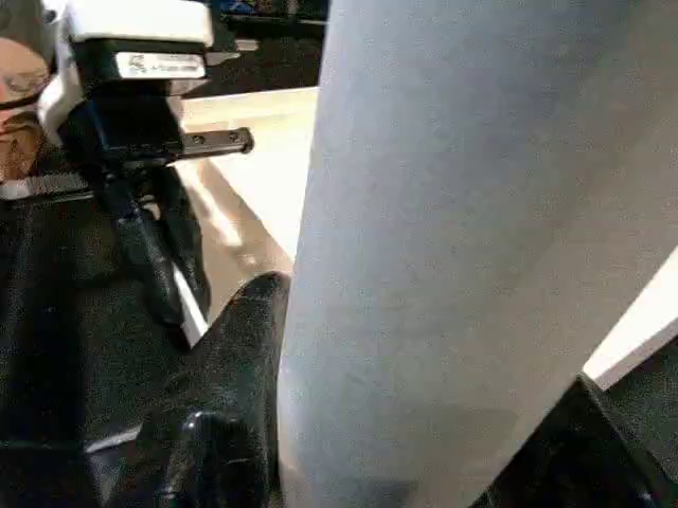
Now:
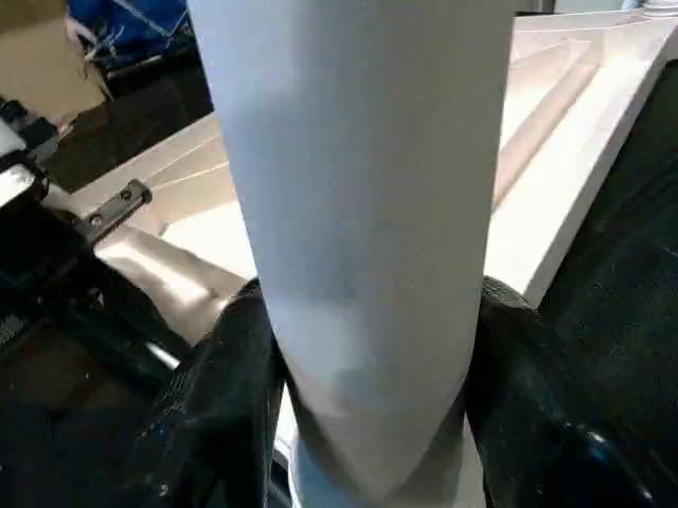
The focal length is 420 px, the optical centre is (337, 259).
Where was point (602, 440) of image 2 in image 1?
on the gripper
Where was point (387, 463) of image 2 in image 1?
out of view
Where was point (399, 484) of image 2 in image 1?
out of view
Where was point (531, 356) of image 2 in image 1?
on the gripper
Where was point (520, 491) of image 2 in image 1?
on the gripper
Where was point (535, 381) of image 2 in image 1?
on the gripper
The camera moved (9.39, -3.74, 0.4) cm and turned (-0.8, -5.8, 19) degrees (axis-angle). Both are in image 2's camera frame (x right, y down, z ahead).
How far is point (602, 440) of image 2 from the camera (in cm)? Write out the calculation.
Same point in image 1: it moves with the camera, so can't triangulate
Depth ≈ 5.1 cm
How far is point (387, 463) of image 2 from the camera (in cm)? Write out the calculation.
Same point in image 1: out of view, so can't triangulate
Depth ≈ 7.5 cm
